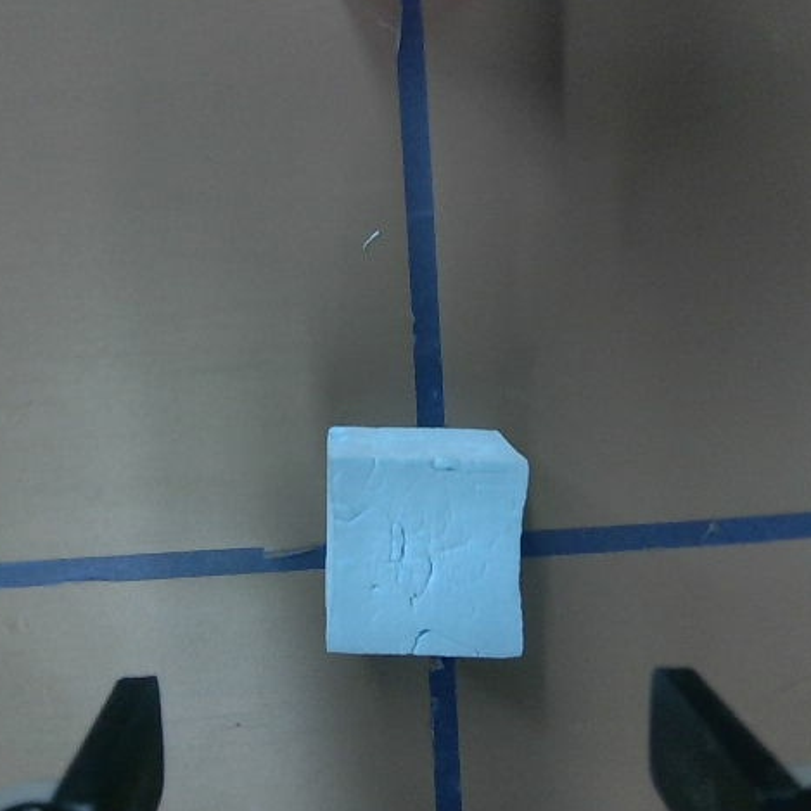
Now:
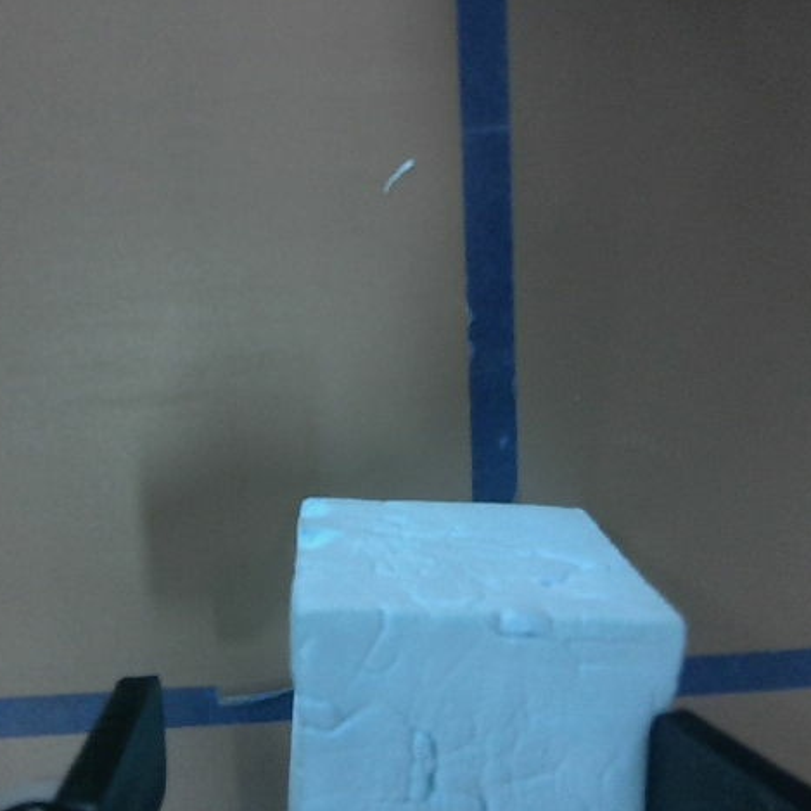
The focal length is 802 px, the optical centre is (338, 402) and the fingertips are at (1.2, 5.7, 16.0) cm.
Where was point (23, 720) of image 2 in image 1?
[143, 569]
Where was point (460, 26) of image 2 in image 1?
[405, 157]
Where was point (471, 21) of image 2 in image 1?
[410, 155]
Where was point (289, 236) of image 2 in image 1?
[310, 273]
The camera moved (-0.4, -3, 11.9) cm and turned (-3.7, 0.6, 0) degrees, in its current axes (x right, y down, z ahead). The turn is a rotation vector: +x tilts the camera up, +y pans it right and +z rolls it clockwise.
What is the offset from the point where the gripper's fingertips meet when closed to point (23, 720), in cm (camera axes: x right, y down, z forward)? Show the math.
In image 1: (143, 569)
Lens distortion: small
Corrected for the turn = (143, 569) rotated by (3.7, -0.6, 0) degrees = (136, 516)
Parallax in y = 516 − 720 = -204 px
Pixels from centre = 516 − 402 = 114 px
Depth = (focal length × move down − pixels from centre × move ahead) ÷ parallax = (802 × (-3) − 114 × 11.9) ÷ (-204) = (-2406 − 1356.6) ÷ (-204) = -3762.6 ÷ (-204) = 18.4 cm
Right of the camera = (x − centre x) × depth ÷ focal length = (23 − 338) × 18.4 ÷ 802 = -7.2 cm
Down from the camera = (y − centre y) × depth ÷ focal length = (720 − 402) × 18.4 ÷ 802 = 7.3 cm
From the fingertips = (right, down, depth) − fingertips = (-7.2, 7.3, 18.4) − (1.2, 5.7, 16.0) = (-8.4, 1.6, 2.4) cm
Between the fingers? no
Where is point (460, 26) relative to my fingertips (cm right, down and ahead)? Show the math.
In image 1: (405, 157)
Lens distortion: small
Corrected for the turn = (405, 157) rotated by (3.7, -0.6, 0) degrees = (398, 99)
Parallax in y = 99 − 26 = 73 px
Pixels from centre = 99 − 402 = -303 px
Depth = (focal length × move down − pixels from centre × move ahead) ÷ parallax = (802 × (-3) − (-303) × 11.9) ÷ 73 = (-2406 − (-3605.7)) ÷ 73 = 1199.7 ÷ 73 = 16.4 cm
Right of the camera = (x − centre x) × depth ÷ focal length = (460 − 338) × 16.4 ÷ 802 = 2.5 cm
Down from the camera = (y − centre y) × depth ÷ focal length = (26 − 402) × 16.4 ÷ 802 = -7.7 cm
From the fingertips = (right, down, depth) − fingertips = (2.5, -7.7, 16.4) − (1.2, 5.7, 16.0) = (1.3, -13.4, 0.4) cm
Between the fingers? no
